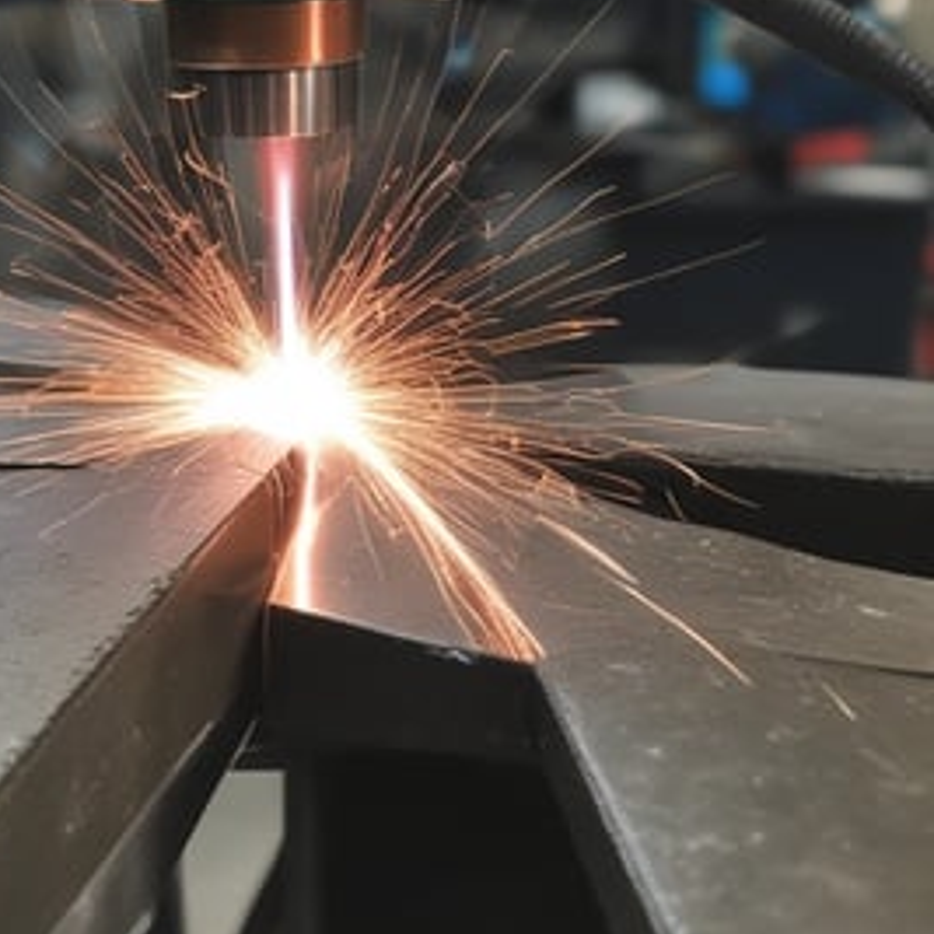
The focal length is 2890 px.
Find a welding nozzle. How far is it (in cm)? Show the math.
Position in the image: (271, 64)
Opposite edges: (173, 57), (358, 68)
Apparent size = sqrt((358 - 173)^2 + (68 - 57)^2) = 185 px
Real size: about 4.7 cm
Distance from the camera = focal length * real size / apparent size = 2890 * 4.7 / 185 = 73.4 cm
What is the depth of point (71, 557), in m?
0.762
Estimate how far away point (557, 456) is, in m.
0.897
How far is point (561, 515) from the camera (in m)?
0.843
